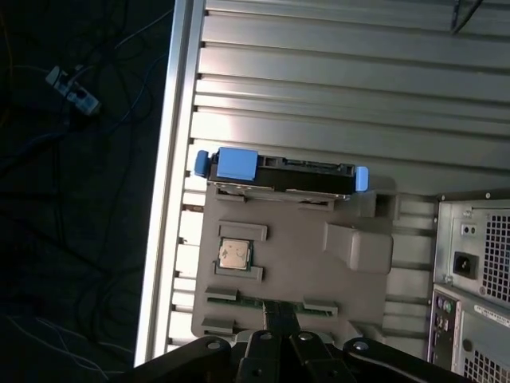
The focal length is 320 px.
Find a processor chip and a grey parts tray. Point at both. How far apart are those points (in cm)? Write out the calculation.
Processor chip: pixel (234, 250), depth ≈ 35.7 cm
Grey parts tray: pixel (321, 259), depth ≈ 36.2 cm
Offset across the image ≈ 10.0 cm
Depth offset = 36.2 − 35.7 = 0.5 cm
Total distance = √(offset across the image² + depth offset²) = √(10.0² + 0.5²) = 10.0 cm
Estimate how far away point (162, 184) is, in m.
0.376
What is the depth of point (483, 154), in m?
0.367
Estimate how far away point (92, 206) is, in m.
1.198
